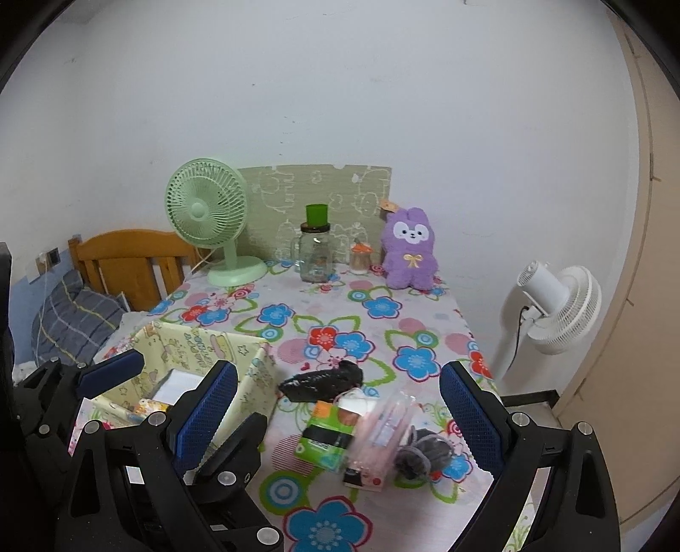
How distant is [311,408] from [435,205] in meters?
0.612

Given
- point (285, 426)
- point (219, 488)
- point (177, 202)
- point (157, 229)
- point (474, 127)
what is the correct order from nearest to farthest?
point (219, 488) → point (285, 426) → point (177, 202) → point (474, 127) → point (157, 229)

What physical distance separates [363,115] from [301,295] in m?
0.501

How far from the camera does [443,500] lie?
0.647 ft

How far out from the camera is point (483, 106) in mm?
513

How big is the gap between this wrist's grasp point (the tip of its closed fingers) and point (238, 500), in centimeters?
8.3

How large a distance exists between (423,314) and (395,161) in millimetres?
410

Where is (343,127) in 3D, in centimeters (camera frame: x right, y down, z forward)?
(1.4, -43.5, 60.1)

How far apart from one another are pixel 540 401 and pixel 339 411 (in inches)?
56.13

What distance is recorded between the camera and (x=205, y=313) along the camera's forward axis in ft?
1.708

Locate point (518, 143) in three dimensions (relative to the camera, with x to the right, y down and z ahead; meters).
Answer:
(0.534, -0.436, 0.543)

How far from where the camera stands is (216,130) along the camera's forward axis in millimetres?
616

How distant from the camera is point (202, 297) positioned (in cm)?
58.3

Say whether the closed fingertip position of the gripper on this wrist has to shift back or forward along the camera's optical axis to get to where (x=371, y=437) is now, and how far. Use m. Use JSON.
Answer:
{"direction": "forward", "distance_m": 0.115}

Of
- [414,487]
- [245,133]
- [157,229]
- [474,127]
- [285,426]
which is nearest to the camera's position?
[414,487]

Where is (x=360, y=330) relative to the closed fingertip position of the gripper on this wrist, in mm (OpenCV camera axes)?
(40, 36, 353)

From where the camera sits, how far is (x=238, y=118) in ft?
1.964

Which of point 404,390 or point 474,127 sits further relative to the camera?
point 474,127

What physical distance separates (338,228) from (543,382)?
124.7cm

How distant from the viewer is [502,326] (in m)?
0.823

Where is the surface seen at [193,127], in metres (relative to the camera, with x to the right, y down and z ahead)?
(-0.451, -0.511, 0.609)

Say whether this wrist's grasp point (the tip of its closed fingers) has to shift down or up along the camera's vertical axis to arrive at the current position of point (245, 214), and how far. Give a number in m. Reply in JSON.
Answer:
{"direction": "up", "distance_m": 0.207}

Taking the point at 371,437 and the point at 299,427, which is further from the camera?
the point at 299,427

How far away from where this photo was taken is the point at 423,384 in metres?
0.359

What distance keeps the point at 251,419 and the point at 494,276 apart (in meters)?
0.846

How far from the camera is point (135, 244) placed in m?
0.774
